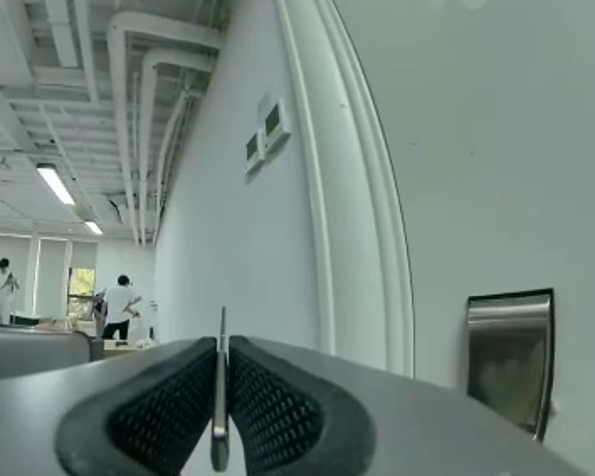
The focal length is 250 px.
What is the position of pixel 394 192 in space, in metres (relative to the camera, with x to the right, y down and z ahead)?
(0.105, -0.047, 0.276)

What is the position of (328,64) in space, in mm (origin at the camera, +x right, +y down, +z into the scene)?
(58, -253, 337)

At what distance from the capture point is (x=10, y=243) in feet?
7.452

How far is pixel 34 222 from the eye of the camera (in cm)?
238.6

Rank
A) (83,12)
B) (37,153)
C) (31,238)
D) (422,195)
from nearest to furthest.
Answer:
1. (422,195)
2. (83,12)
3. (37,153)
4. (31,238)

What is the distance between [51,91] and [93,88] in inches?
15.25

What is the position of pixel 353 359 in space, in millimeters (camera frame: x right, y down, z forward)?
(68, 137, 286)

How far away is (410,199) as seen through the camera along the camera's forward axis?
0.856 ft

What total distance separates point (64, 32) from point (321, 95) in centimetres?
134.4

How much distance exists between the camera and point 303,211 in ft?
1.350

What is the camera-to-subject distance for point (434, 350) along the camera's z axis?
228 millimetres

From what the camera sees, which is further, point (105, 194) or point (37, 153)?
point (105, 194)

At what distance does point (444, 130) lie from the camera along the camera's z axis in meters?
0.225

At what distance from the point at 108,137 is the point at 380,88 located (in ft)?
8.134

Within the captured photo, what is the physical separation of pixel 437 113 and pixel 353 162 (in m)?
0.109

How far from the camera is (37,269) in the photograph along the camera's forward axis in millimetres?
2402

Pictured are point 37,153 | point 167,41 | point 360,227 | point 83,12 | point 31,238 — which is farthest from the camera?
point 31,238

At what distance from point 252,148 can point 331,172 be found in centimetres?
31.6

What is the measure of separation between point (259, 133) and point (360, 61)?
0.302 m

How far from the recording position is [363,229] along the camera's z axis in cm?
29.5

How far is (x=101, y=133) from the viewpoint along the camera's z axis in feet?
5.643

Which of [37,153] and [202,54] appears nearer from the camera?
[202,54]
